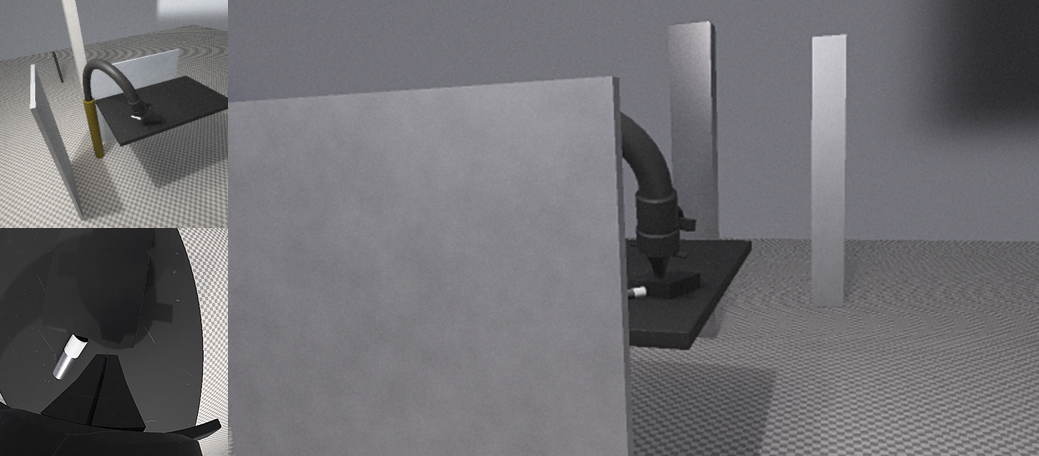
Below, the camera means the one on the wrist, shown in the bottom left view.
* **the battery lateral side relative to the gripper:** Left
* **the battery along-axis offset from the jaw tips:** 2.6 cm
